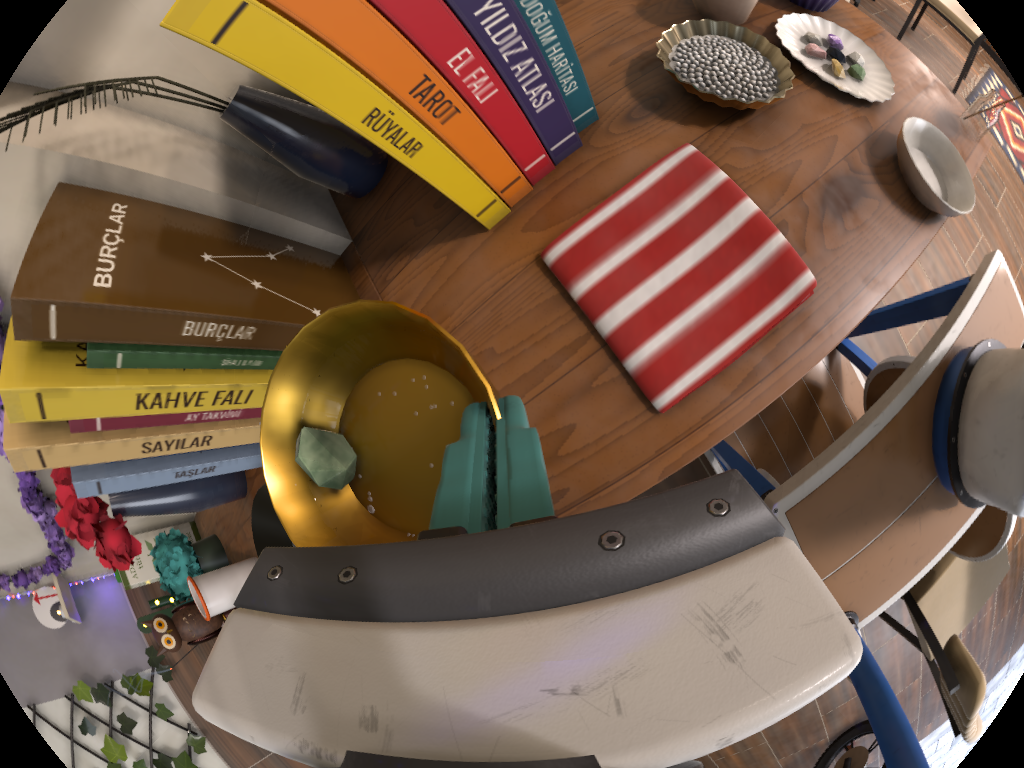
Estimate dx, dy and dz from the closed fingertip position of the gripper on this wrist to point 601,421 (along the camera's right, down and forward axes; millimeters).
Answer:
(73, 13, 106)

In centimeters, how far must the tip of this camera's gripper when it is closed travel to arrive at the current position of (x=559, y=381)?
12.7

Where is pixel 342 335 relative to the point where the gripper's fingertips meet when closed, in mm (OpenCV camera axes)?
(-85, -41, 24)

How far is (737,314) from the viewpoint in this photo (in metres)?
0.210

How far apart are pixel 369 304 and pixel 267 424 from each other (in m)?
0.098

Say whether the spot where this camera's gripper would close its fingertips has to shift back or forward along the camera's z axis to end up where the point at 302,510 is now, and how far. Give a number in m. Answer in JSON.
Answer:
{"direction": "forward", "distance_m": 0.024}

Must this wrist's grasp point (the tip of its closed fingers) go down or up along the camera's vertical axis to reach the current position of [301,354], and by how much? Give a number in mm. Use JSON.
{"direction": "up", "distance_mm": 31}

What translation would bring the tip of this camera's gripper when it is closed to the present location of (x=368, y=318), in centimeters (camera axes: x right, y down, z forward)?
(-6.5, -4.8, 1.3)

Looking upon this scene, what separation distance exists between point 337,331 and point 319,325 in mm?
12

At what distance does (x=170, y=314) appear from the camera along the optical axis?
14.8 cm

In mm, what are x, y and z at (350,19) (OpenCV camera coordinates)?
(-70, -158, 83)

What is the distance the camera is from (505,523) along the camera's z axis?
0.268ft

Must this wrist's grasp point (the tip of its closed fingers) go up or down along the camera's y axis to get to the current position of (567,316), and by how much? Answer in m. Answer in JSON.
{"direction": "up", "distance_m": 0.067}

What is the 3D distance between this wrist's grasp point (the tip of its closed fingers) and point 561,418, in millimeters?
126

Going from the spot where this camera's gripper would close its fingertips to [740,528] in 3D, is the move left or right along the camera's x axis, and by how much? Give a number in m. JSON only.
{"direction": "right", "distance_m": 0.045}

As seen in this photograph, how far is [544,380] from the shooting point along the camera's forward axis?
27.4 cm

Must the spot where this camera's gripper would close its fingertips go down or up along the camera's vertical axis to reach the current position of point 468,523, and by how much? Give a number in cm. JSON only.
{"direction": "down", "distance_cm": 2.0}

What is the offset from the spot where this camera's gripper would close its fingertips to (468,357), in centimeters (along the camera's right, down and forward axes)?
(-1.0, -2.5, -1.7)

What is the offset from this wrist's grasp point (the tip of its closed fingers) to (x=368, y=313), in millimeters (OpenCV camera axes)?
(-63, -49, 7)

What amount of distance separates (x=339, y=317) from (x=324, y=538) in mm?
127
